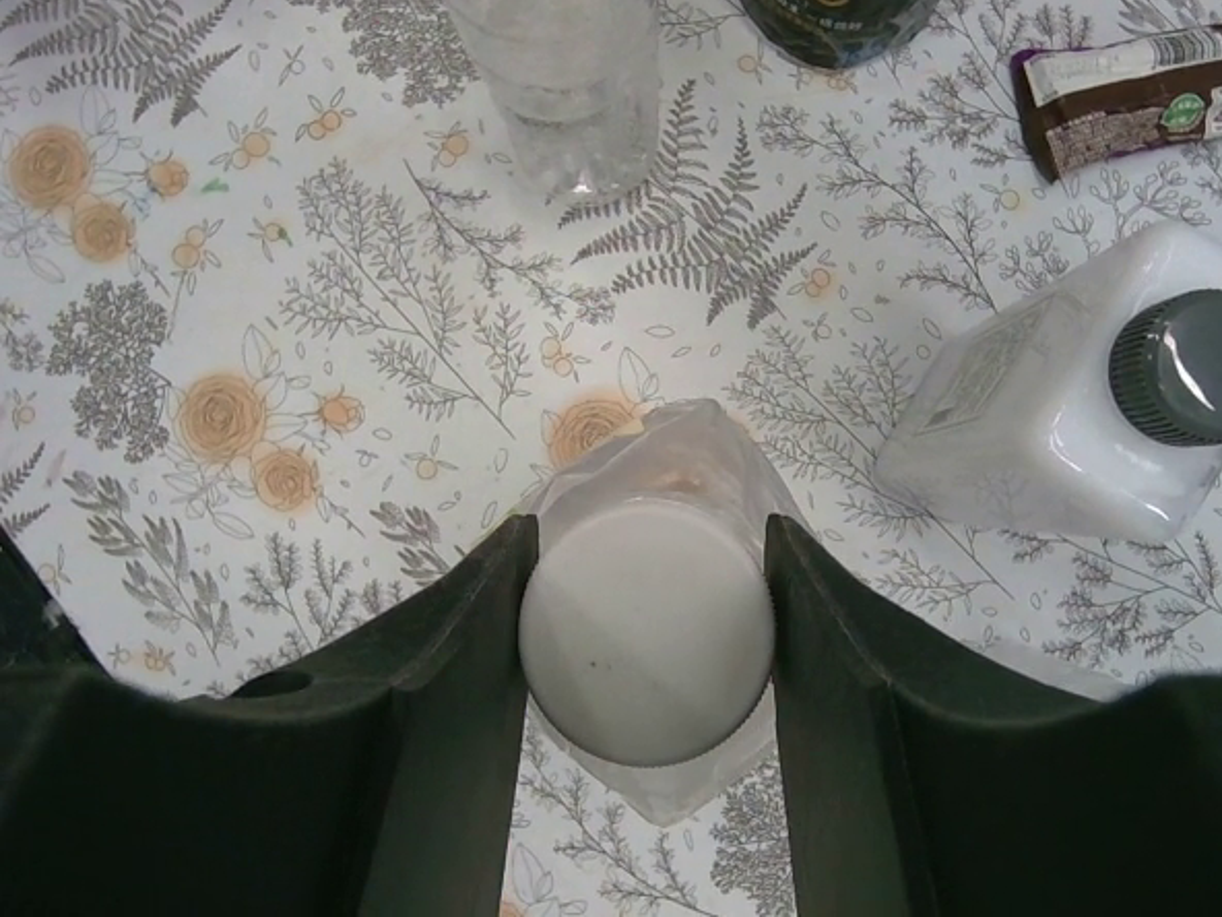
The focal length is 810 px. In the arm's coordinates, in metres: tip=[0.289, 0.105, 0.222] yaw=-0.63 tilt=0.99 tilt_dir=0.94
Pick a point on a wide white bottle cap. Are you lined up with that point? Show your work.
Wide white bottle cap: at (649, 618)
Going straight down, the gripper lands at: (653, 534)
Error right in the image ≈ -0.001 m
Error up in the image ≈ -0.013 m
Image right, in the arm's axes = (cos(yaw), sin(yaw)) = (cos(-0.63), sin(-0.63)) = (0.808, -0.589)
Image up, in the arm's axes = (-sin(yaw), cos(yaw)) = (0.589, 0.808)
Move = error right × image right + error up × image up = -0.001 × (0.808, -0.589) + (-0.013) × (0.589, 0.808) = (-0.008, -0.010) m
Target = tip + move = (0.289, 0.105) + (-0.008, -0.010) = (0.281, 0.095) m
Length of the move = √((-0.008)² + (-0.010)²) = 0.013 m
Lined up (within 0.02 m)? 0.013 < 0.02, so yes
